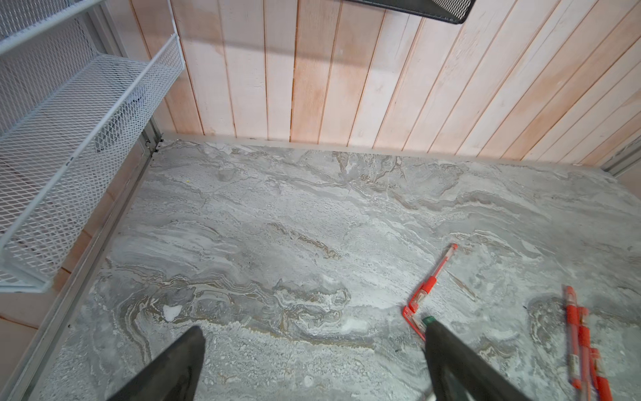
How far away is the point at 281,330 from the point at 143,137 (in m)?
0.438

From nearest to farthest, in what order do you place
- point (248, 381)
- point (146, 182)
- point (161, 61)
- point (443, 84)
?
1. point (248, 381)
2. point (161, 61)
3. point (146, 182)
4. point (443, 84)

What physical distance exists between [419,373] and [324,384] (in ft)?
0.385

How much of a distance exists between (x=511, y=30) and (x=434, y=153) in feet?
0.793

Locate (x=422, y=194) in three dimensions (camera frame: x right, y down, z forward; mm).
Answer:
(218, -23, 451)

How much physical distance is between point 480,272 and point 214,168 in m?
0.489

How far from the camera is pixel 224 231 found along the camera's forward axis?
346mm

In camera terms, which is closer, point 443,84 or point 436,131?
point 443,84

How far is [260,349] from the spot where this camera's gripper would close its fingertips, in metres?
0.210

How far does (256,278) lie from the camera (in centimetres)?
31.1

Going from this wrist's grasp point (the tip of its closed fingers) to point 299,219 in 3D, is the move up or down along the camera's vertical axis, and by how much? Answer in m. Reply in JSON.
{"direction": "up", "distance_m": 0.031}

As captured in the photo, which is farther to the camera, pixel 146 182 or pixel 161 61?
pixel 146 182

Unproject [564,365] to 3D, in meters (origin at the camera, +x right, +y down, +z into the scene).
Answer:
(0.336, 0.198, 0.300)

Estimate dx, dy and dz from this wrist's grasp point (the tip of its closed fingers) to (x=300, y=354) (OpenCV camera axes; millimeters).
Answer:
(-15, 113, 173)

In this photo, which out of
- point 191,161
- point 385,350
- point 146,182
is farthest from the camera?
point 191,161

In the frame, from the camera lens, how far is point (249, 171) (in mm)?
424

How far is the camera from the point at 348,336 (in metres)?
0.286

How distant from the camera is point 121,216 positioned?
34.1 centimetres

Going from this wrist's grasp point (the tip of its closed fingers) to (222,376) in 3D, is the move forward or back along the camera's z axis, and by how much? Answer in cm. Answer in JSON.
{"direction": "forward", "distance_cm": 15.1}

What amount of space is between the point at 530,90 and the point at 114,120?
72.6 centimetres

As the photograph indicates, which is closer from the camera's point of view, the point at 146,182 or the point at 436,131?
the point at 146,182

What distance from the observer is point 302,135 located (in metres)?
0.514

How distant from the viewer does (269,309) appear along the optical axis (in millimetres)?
290

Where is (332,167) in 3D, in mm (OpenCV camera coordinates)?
(38, -74, 459)

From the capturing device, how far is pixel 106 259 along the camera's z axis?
300mm

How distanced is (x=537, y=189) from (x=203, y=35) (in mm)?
743

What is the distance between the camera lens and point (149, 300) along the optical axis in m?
0.278
